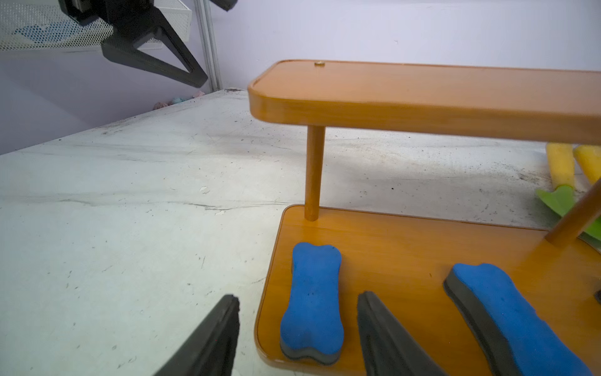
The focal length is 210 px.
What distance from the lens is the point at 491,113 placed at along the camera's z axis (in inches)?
3.06

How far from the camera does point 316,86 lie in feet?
0.324

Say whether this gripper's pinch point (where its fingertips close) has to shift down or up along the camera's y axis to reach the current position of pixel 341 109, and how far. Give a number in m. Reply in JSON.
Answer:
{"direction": "up", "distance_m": 0.078}

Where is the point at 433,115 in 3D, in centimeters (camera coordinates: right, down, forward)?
(5.2, -2.4, 8.0)

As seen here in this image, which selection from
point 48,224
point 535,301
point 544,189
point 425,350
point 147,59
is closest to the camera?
point 425,350

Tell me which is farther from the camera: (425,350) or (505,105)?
(425,350)

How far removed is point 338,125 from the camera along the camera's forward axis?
8.7 centimetres

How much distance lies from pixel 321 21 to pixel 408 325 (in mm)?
568

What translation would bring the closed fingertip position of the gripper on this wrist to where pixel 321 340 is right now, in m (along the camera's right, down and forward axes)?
(0.013, 0.034, 0.027)

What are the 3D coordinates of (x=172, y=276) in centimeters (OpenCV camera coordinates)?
(-10.5, 7.3, 17.8)

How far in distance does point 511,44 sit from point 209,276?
566mm

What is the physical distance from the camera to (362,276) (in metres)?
0.172

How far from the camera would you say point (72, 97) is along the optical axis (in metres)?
0.454

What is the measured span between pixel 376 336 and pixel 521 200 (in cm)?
32.5

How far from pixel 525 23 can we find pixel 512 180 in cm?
25.4

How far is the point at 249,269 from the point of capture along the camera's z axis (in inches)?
7.30

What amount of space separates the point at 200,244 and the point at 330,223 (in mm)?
130

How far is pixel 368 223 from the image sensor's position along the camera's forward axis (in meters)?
0.218

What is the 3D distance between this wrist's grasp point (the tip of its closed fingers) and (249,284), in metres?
0.093

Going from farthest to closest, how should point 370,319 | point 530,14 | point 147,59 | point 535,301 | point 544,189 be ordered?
point 530,14 > point 544,189 > point 147,59 > point 535,301 > point 370,319

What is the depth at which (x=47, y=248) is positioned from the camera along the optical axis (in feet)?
0.651

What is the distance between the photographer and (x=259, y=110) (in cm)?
9.0

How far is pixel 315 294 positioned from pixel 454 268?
0.350ft

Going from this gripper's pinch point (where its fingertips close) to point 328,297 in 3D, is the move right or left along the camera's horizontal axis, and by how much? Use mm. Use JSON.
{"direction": "right", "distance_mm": 20}

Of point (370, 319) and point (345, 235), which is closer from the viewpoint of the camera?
point (370, 319)

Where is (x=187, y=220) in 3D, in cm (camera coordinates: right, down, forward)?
(-12.0, 3.7, 22.9)

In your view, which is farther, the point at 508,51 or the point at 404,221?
the point at 508,51
